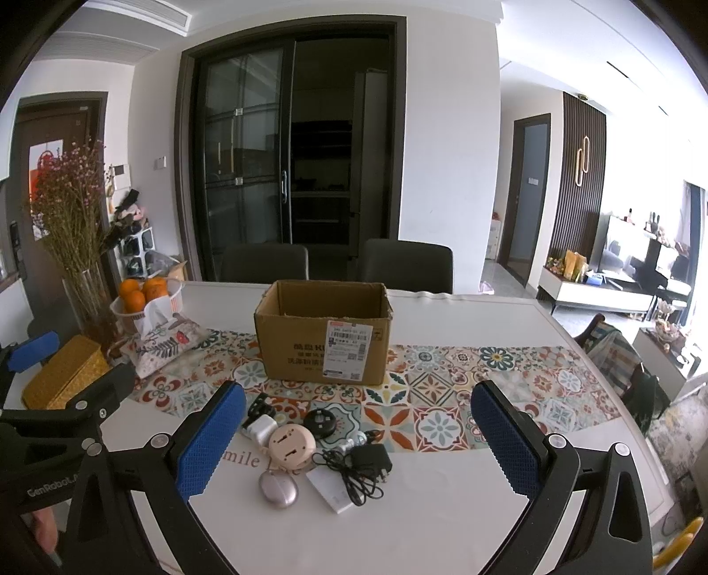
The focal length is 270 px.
How far is the surface at <484, 99> from where the picture was taken in feet? Just the number. 3.9
Using depth, how far is the surface at <180, 149> from the surface at <220, 135> in feet? Just the number. 1.0
Find the distance between the surface at <313, 98> and the camera. In feet, please. Just the number. 9.0
